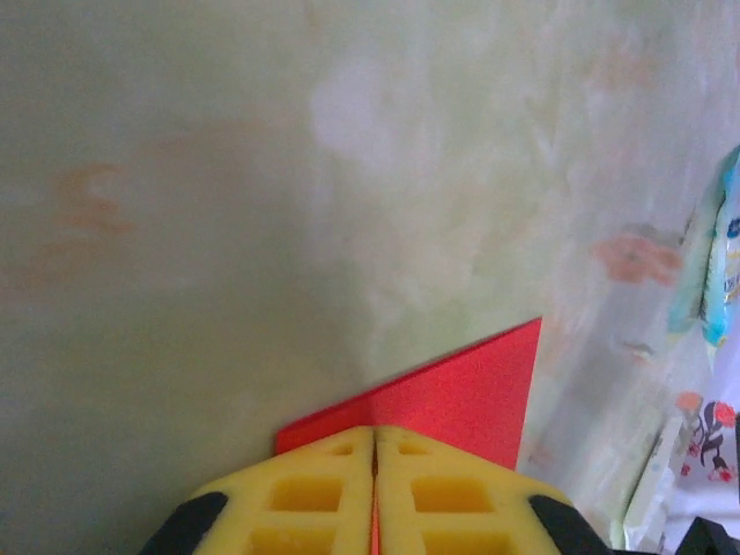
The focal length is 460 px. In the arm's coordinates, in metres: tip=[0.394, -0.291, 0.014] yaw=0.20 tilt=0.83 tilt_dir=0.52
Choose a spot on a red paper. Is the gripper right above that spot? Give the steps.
Red paper: at (466, 399)
Going straight down, the gripper lands at: (375, 419)
Offset right in the picture ~ 0.034 m
Offset up in the picture ~ -0.009 m, after correcting for the viewing angle (in raw pixels, the point is above the landing spot)
Picture right, in the arm's axes = (cos(yaw), sin(yaw)) = (cos(0.20), sin(0.20)) = (0.980, 0.199)
Picture up, in the arm's axes = (-sin(yaw), cos(yaw)) = (-0.199, 0.980)
Move = offset right * picture right + offset up * picture up = 0.034 * (0.980, 0.199) + (-0.009) * (-0.199, 0.980) = (0.035, -0.002) m
Goal = tip + move = (0.394, -0.291) + (0.035, -0.002) = (0.429, -0.293) m
Distance to move = sqrt(0.035**2 + (-0.002)**2) = 0.035 m
Lined up (within 0.02 m)? 0.035 >= 0.02, so no
